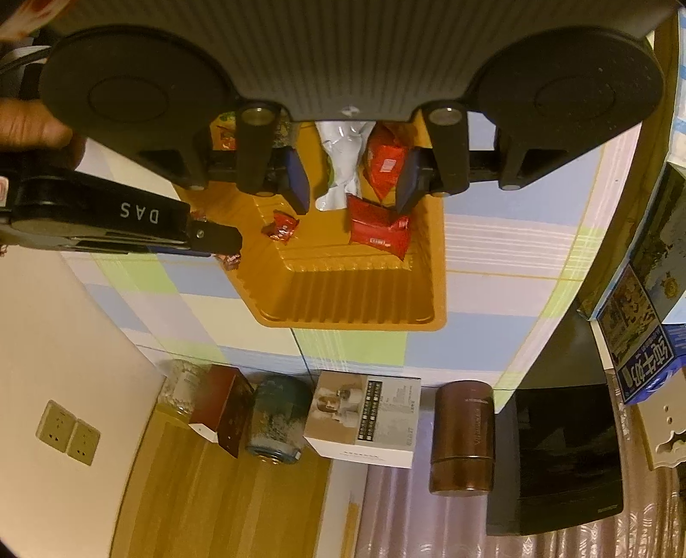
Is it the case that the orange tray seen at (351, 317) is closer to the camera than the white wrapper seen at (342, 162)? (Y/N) N
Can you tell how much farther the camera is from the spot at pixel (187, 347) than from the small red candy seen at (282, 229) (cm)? 27.8
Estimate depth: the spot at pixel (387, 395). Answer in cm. 51.2
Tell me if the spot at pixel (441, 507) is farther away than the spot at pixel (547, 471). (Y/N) Y
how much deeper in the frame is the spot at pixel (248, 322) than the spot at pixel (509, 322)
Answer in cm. 9.5
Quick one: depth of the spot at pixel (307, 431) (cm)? 48.8
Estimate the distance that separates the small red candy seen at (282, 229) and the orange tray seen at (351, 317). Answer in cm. 11.5
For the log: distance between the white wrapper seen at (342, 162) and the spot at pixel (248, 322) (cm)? 32.8
